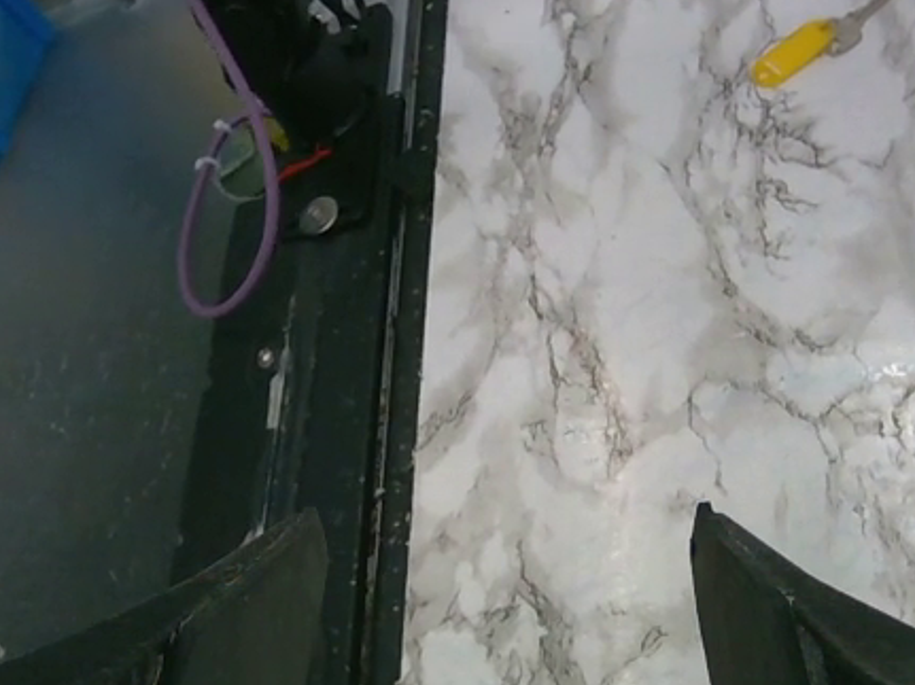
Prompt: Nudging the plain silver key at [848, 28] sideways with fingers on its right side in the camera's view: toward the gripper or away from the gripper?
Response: toward the gripper

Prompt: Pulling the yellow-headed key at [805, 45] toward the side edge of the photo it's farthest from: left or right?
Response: left

